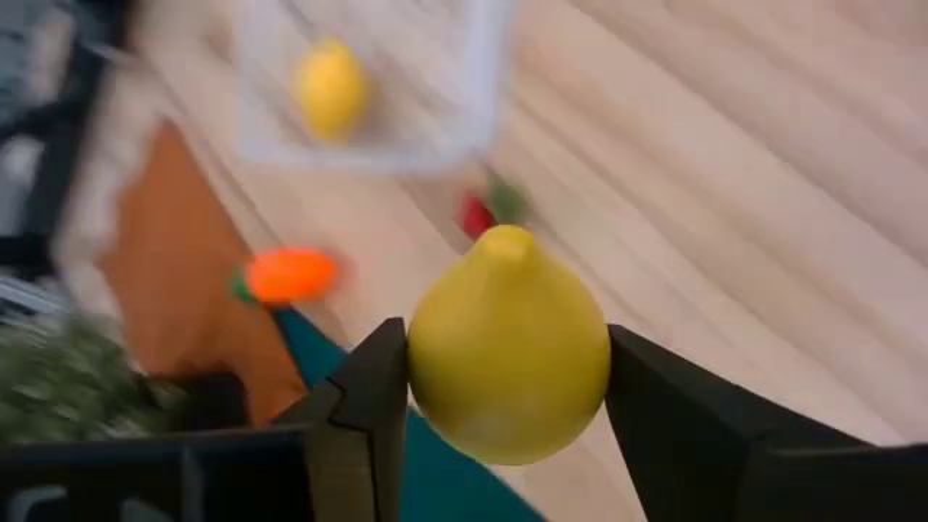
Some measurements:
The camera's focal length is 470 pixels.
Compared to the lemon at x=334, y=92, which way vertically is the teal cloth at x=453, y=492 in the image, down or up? Down
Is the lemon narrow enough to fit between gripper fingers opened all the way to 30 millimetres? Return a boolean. False
